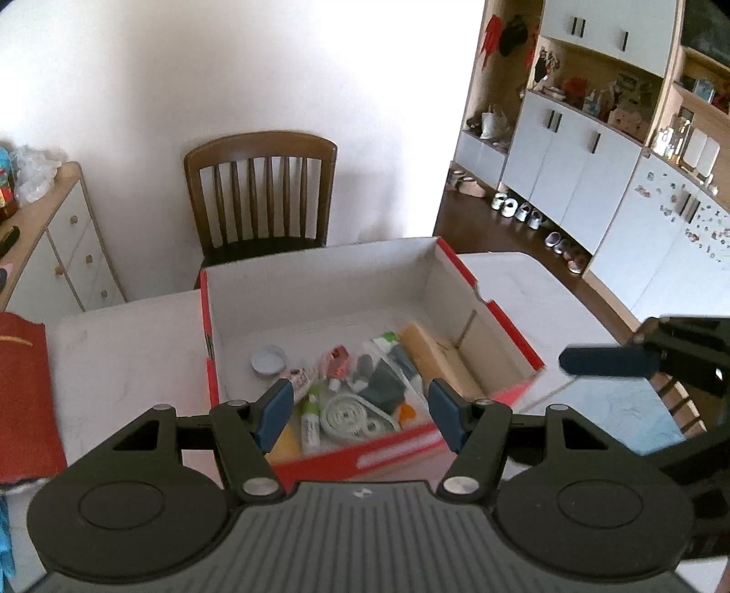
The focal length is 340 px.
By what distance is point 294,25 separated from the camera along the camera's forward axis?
68.7 centimetres

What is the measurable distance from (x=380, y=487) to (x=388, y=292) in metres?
0.38

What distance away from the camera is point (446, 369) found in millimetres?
316

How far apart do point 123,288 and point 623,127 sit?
8.984 ft

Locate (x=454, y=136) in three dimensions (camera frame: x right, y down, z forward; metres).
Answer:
(0.346, -0.621, 1.131)

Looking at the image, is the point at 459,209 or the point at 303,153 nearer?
the point at 303,153

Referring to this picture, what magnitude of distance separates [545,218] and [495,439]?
2.61 metres

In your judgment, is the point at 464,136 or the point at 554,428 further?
the point at 464,136

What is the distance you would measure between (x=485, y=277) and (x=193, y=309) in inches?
17.50

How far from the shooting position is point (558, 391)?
385mm

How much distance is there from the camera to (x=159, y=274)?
1.06 metres

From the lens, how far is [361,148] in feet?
3.44

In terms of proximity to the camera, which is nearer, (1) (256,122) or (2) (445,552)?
(2) (445,552)

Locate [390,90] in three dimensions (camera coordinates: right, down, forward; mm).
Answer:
(93, -674, 928)

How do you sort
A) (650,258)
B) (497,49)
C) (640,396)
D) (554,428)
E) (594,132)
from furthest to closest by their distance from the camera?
(497,49) → (594,132) → (650,258) → (640,396) → (554,428)

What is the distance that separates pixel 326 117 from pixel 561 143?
5.683 feet

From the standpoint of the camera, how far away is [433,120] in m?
1.06

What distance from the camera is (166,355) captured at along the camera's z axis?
14.17 inches

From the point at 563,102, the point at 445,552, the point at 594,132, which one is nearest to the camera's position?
the point at 445,552

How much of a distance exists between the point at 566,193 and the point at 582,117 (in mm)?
534

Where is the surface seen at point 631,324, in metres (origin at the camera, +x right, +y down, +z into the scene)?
(1.654, 0.124, 1.608)

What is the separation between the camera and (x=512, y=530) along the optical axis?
45mm

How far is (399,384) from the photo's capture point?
0.32 m
